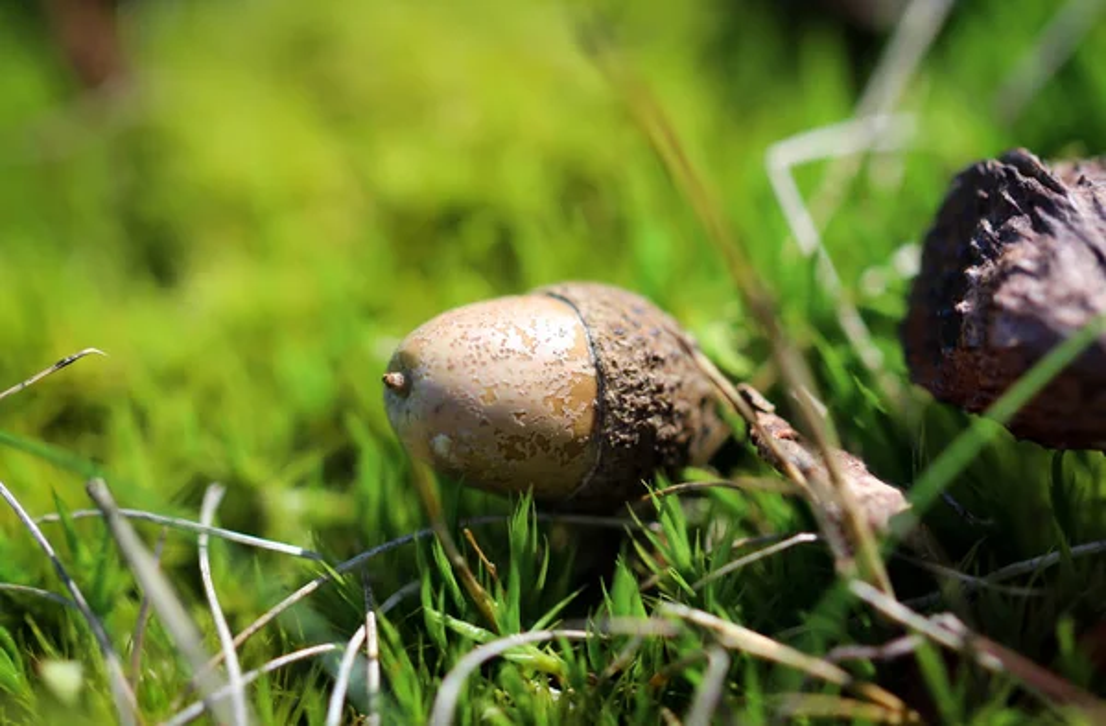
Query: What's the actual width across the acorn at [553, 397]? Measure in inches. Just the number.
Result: 0.6
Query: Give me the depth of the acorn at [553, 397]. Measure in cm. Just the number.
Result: 9.2
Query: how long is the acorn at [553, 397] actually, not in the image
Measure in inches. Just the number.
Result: 0.9
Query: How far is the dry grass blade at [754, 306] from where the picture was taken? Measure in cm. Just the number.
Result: 8.0
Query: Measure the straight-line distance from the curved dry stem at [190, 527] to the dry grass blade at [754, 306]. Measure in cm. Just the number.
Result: 4.1
